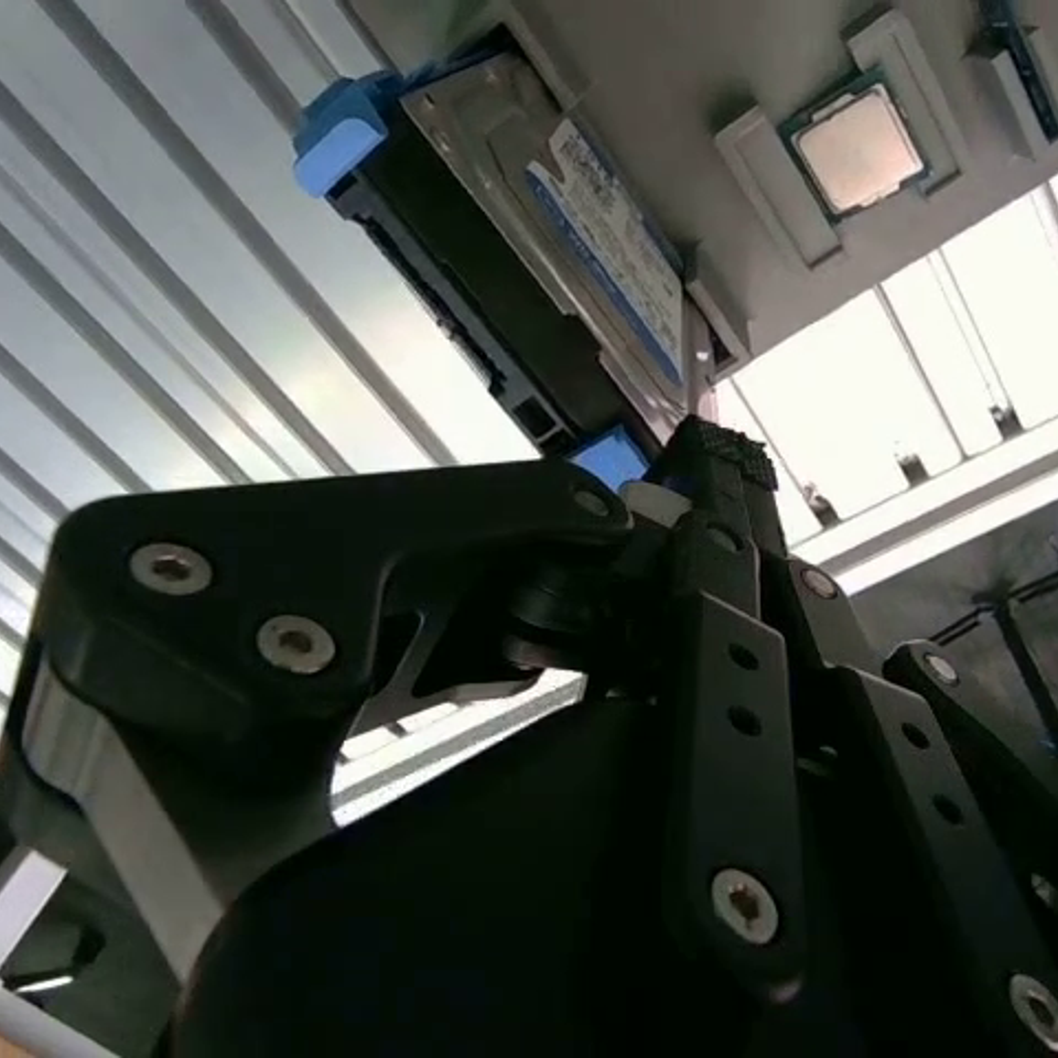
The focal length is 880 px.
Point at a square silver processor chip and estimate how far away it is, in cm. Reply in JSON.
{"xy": [860, 153], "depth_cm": 27.4}
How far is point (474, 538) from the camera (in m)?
0.095
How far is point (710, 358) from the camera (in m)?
0.266
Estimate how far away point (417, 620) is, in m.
0.095
